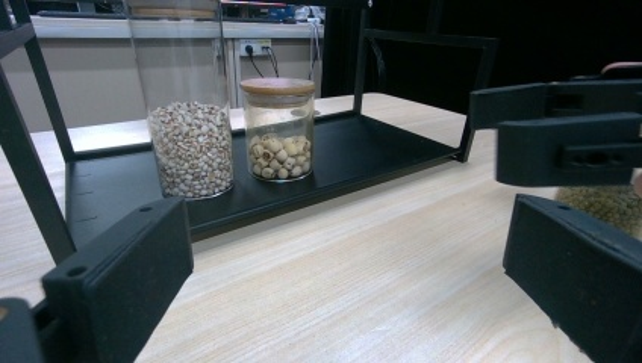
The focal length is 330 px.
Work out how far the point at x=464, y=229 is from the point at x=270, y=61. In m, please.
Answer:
1.816 metres
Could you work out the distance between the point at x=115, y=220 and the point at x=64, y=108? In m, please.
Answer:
1.563 metres
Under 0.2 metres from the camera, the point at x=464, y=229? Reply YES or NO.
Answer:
NO
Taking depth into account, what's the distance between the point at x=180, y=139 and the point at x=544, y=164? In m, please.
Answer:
0.239 metres
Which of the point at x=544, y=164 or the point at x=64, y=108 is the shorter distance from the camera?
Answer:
the point at x=544, y=164
